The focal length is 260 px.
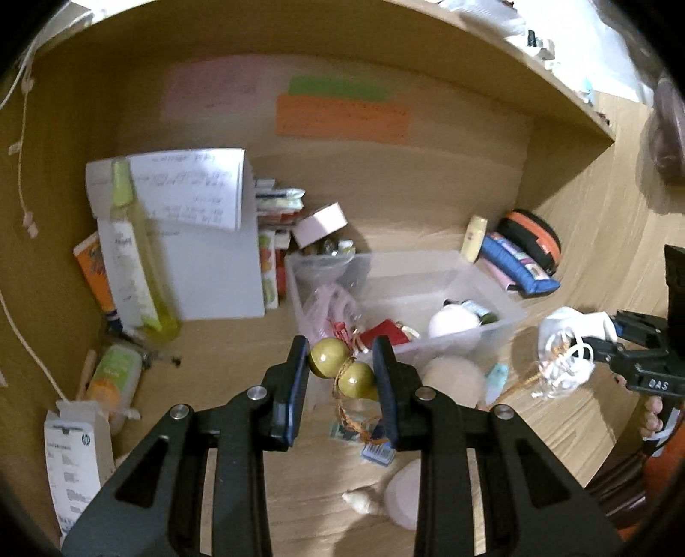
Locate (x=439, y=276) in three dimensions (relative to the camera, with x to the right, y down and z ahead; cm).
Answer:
(15.2, -0.1, 39.1)

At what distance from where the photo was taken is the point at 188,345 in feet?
0.881

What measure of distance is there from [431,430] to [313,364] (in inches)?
2.44

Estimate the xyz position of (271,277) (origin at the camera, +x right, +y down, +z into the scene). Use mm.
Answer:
(-89, 0, 323)

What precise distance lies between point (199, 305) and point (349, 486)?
0.267m

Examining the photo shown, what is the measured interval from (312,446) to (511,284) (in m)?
0.425

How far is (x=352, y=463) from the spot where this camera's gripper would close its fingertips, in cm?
13.5

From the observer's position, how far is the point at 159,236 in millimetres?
243

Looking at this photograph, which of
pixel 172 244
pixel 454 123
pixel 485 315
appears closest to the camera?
pixel 172 244

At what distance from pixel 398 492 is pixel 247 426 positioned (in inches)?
6.00

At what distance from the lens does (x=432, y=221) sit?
477 mm

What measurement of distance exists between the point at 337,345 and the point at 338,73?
1.215 feet

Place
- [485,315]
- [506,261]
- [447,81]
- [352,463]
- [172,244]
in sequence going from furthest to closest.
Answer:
[506,261] > [447,81] > [485,315] > [172,244] > [352,463]

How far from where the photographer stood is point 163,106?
0.248m

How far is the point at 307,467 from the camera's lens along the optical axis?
17.7 cm

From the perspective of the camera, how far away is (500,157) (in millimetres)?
429

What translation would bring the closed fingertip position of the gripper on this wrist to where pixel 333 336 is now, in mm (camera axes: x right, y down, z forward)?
(-8, 21, 115)

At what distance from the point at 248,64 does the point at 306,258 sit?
0.288m

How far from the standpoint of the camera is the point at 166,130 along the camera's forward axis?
270 mm

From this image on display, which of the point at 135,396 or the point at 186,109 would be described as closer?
the point at 135,396

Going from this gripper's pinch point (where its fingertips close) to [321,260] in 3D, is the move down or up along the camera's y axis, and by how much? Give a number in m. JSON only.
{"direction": "up", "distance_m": 0.055}

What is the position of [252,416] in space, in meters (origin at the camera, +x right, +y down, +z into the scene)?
(-0.026, 0.041, 0.066)

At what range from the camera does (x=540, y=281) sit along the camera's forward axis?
37.0 cm

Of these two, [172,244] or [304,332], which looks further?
[172,244]

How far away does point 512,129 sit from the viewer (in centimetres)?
39.7

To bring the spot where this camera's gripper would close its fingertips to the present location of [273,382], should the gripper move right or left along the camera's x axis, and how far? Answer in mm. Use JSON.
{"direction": "left", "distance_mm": 24}

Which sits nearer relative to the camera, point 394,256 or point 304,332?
point 304,332
